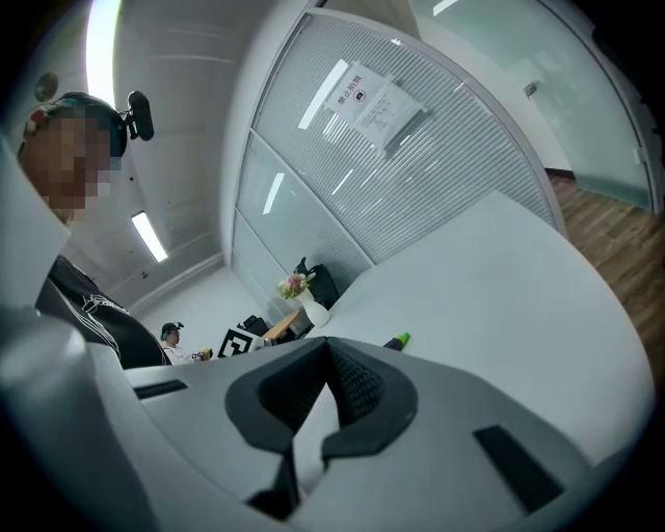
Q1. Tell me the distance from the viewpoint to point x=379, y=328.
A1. approx. 0.44m

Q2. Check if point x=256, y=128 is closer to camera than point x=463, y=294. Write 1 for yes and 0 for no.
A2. 0

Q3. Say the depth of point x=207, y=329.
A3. approx. 2.93m

